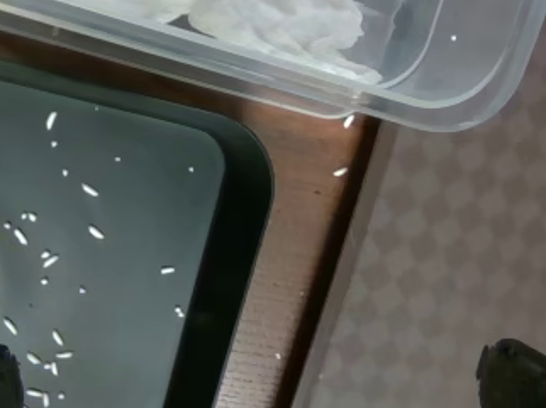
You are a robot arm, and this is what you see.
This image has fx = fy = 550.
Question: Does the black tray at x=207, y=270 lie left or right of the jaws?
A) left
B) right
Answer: A)

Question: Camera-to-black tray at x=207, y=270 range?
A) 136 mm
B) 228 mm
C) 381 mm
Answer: B)

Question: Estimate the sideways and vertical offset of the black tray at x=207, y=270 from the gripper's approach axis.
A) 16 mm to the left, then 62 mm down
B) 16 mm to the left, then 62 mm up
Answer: A)

